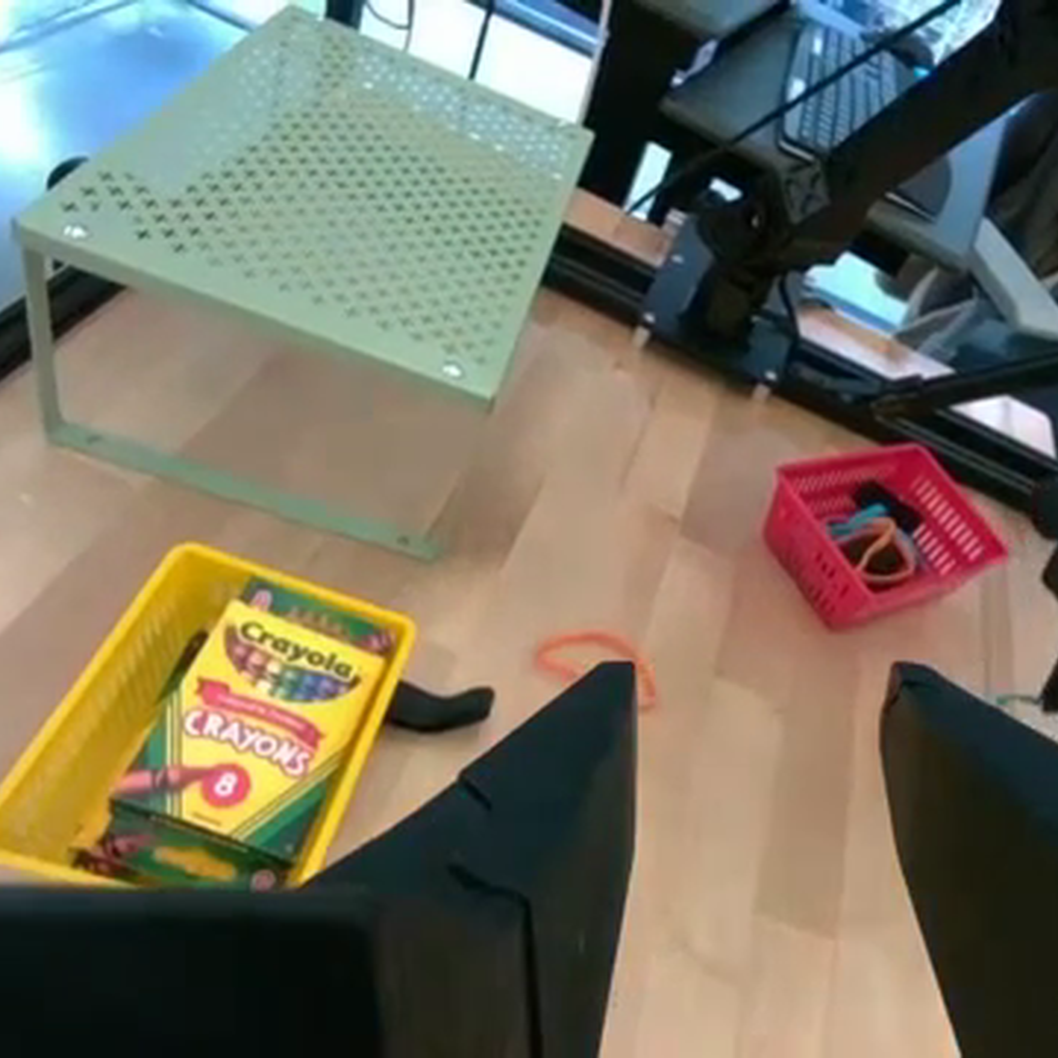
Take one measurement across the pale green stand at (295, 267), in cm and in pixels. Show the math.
Actual size ~ 19.9 cm
Endpoints: (62, 185), (513, 345)
Apparent size = sqrt((513 - 62)**2 + (345 - 185)**2) = 479 px
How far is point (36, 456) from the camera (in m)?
0.469
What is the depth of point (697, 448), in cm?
67.7
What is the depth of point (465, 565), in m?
0.532
